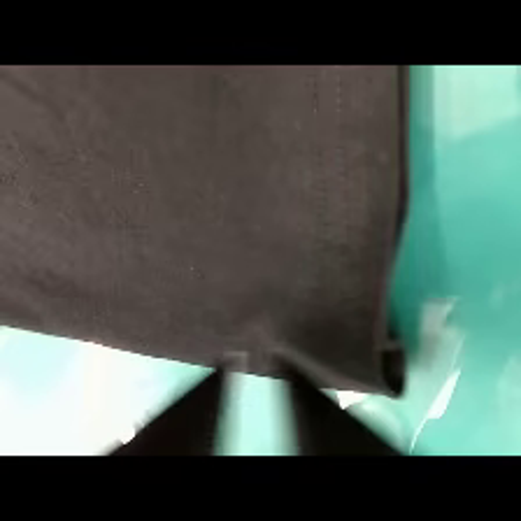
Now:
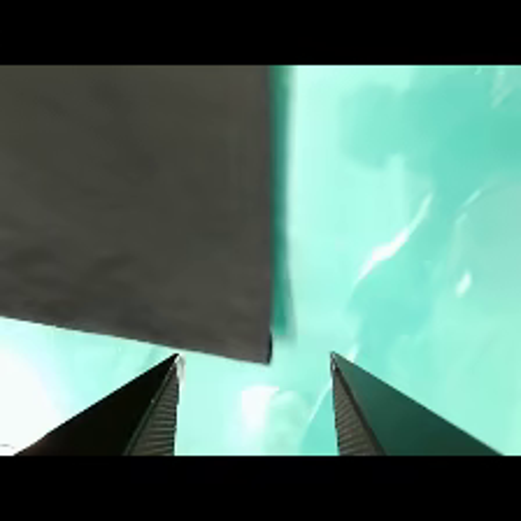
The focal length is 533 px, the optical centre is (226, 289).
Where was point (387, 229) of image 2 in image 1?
out of view
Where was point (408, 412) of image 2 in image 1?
on the gripper
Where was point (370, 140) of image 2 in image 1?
out of view
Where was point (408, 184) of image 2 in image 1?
out of view
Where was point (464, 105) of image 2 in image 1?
out of view
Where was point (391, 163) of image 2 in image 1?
out of view
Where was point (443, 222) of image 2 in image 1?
out of view
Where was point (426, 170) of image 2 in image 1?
out of view
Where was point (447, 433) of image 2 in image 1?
on the gripper
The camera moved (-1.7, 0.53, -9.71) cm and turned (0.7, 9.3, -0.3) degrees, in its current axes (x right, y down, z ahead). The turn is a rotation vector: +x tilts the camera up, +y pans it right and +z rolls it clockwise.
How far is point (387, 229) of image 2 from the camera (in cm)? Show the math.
In image 1: out of view, so can't triangulate
Depth by eye ~ 25.1 cm
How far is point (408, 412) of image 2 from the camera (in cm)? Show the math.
In image 1: it moves with the camera, so can't triangulate
Depth by eye ~ 12.2 cm
